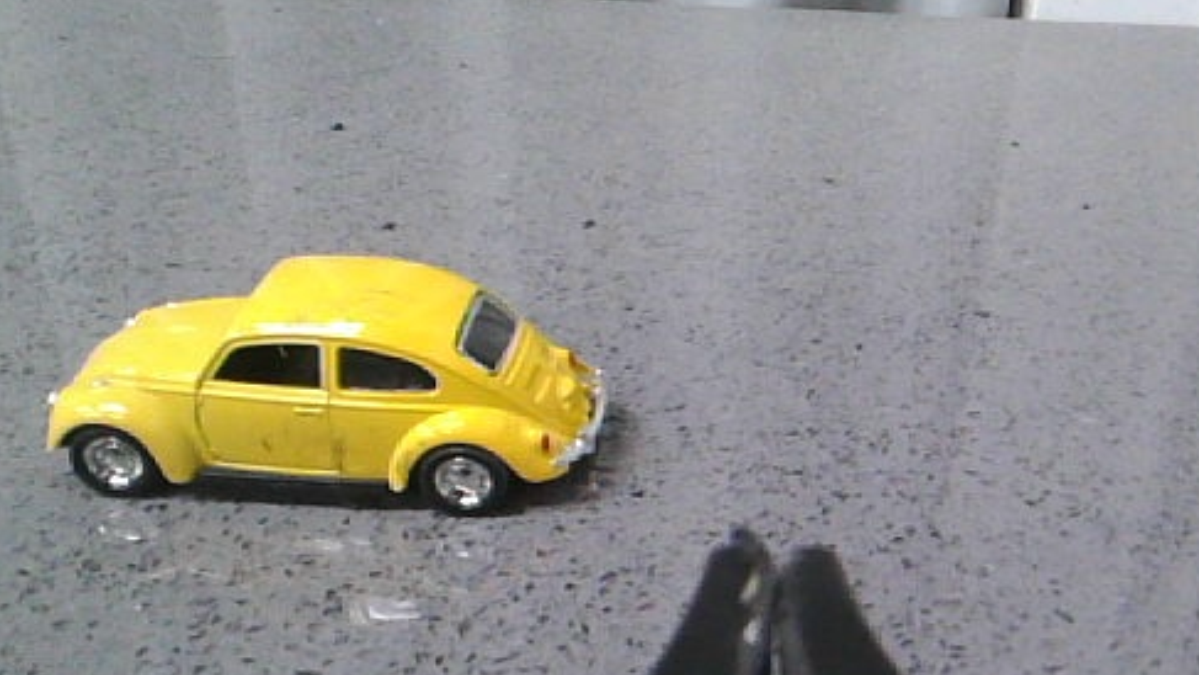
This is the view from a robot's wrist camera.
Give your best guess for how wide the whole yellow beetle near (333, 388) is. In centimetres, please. About 4.6 centimetres
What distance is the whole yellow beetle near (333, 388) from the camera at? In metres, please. About 0.235 metres
